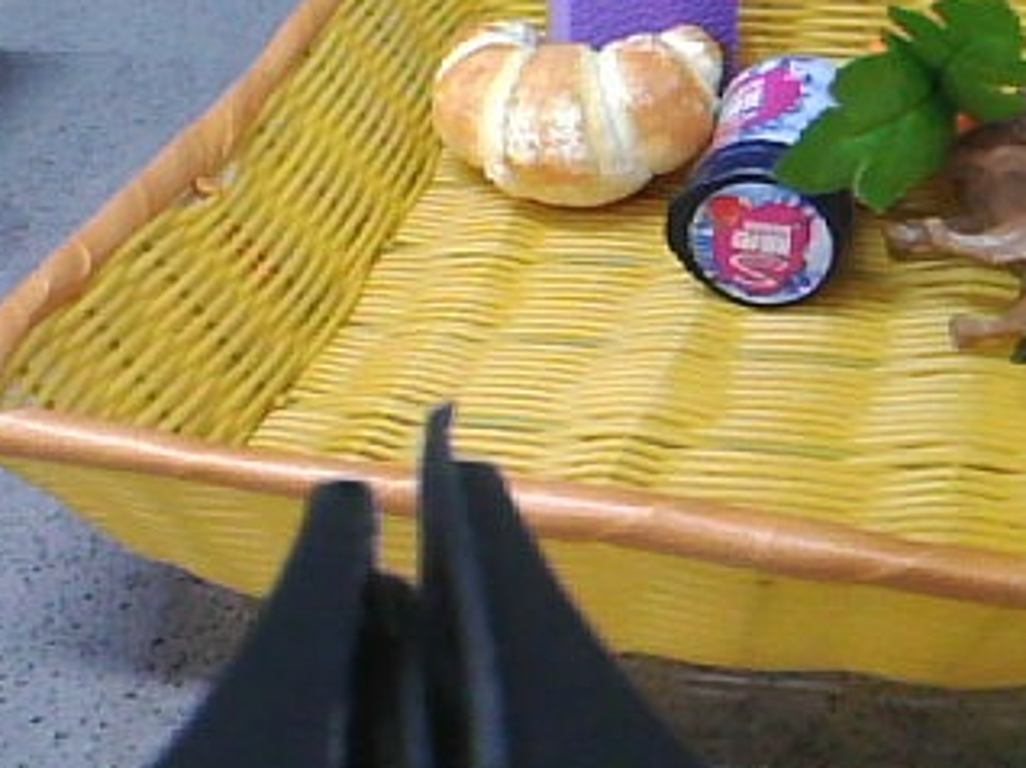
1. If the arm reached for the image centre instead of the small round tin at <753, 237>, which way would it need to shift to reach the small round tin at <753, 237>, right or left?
Right.
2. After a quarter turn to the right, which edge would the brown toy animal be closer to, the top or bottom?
Bottom.
